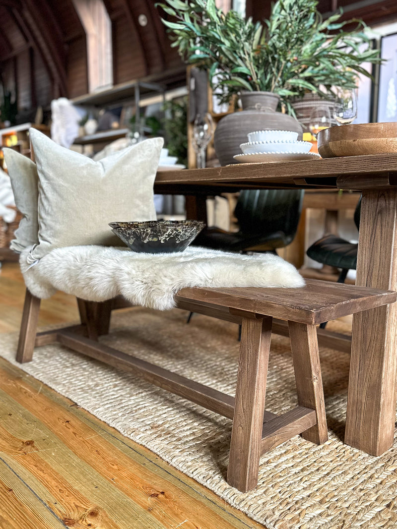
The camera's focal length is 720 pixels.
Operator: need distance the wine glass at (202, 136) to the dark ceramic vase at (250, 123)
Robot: 0.47m
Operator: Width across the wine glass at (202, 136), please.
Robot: 0.08m
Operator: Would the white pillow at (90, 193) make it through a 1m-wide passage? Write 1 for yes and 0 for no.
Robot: 1
